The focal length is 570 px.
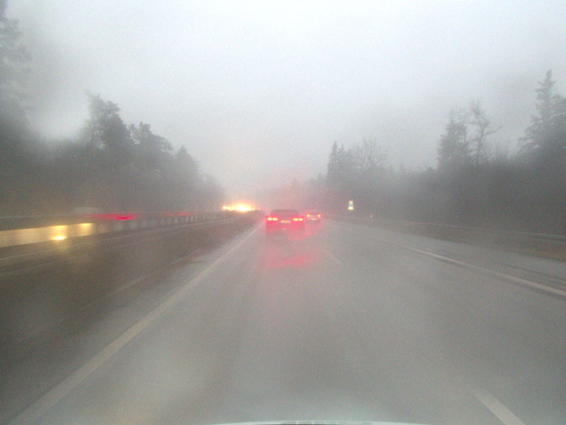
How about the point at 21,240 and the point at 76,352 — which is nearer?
the point at 76,352

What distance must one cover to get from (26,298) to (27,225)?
2011 millimetres

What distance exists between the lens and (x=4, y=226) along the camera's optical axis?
8.01 m

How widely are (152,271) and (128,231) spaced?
5.44 ft

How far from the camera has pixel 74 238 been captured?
36.7 ft

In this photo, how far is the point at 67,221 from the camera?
10230 mm

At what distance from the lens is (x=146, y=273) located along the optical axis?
12.3m

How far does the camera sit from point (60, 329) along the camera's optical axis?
7.18m

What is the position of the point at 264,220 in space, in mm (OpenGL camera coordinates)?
(-831, -361, -25548)

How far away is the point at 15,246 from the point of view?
873 cm

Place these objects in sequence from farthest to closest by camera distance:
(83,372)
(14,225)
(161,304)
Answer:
(161,304) → (14,225) → (83,372)

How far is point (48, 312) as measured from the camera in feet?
24.2

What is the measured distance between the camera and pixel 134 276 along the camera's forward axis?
457 inches

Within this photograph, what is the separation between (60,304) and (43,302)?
267 mm

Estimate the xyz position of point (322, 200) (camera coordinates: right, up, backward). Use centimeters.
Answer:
(550, 152, -7987)

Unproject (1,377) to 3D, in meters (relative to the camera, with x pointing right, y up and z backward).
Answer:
(-2.67, -1.49, -5.50)

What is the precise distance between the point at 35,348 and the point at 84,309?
1624 mm

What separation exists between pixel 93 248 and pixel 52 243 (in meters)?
0.87

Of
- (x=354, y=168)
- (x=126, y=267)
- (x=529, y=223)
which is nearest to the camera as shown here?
(x=126, y=267)

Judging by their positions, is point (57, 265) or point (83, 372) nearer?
point (83, 372)

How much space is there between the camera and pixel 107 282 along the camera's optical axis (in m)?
9.07

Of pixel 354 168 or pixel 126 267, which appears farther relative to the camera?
pixel 354 168

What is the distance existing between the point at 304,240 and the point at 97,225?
14.1 metres
